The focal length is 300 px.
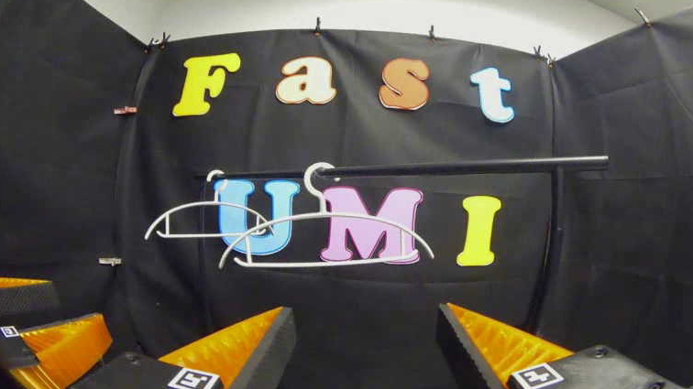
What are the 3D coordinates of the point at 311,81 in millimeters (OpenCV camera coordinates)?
(-141, -489, 1044)

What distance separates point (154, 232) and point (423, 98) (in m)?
1.219

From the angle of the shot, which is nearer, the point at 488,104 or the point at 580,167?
the point at 580,167

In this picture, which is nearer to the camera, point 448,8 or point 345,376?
point 345,376

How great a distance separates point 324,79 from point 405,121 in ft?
1.190

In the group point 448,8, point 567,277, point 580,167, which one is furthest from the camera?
point 448,8

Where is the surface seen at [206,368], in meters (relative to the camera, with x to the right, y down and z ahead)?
(-0.053, 0.074, 0.081)

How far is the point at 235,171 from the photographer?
39.92 inches

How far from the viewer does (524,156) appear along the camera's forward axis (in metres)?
1.021

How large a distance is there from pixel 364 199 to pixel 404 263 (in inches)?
11.36

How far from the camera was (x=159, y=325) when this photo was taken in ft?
3.126

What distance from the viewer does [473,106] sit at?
104.2cm

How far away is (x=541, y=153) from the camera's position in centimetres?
102.3

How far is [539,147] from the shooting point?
1025 mm

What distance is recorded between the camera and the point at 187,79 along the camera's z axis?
3.363 feet

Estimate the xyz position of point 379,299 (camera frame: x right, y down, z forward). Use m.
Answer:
(0.112, 0.418, 0.956)

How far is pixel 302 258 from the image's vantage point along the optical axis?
975 millimetres

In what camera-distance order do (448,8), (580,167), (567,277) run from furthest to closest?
1. (448,8)
2. (567,277)
3. (580,167)

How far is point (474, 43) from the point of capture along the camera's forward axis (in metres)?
1.076

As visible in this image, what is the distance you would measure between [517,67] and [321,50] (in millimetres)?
899

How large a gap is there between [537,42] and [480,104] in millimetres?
776

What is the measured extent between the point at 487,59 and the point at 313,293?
130.4cm
